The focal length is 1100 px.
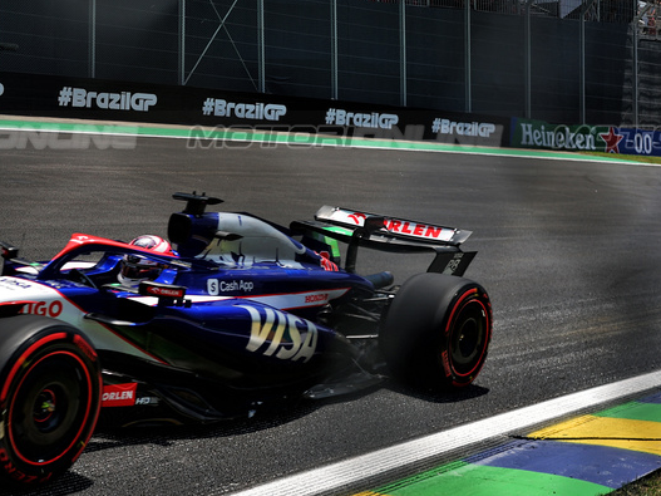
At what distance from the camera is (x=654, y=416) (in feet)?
20.6

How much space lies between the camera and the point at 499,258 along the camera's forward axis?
1066cm

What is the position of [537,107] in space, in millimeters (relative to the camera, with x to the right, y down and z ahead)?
(5056, -3515, 28101)

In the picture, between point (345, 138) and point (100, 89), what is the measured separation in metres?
5.37

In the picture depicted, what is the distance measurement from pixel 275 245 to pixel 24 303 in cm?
179

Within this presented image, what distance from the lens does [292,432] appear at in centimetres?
535

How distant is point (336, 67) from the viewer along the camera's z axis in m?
24.1

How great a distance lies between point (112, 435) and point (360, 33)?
68.2 feet

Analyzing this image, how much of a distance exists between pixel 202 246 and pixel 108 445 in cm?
127

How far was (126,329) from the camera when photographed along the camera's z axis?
16.2 feet

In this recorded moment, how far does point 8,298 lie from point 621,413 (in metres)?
3.44

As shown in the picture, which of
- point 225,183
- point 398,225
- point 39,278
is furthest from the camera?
point 225,183

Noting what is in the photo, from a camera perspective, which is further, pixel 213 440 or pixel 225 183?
pixel 225 183

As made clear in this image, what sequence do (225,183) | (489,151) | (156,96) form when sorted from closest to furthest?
(225,183) < (156,96) < (489,151)

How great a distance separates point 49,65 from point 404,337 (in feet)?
49.5

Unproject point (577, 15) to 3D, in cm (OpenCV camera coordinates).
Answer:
(629, -600, 2910)

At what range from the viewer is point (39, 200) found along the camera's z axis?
1041 cm

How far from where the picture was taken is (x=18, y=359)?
3.95 m

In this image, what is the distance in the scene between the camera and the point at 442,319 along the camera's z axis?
601 cm

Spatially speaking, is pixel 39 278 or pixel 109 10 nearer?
pixel 39 278

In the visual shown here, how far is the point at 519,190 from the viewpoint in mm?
16843

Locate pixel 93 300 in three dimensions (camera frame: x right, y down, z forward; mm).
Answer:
(-1082, 246, 4982)

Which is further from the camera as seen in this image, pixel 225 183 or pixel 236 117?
pixel 236 117
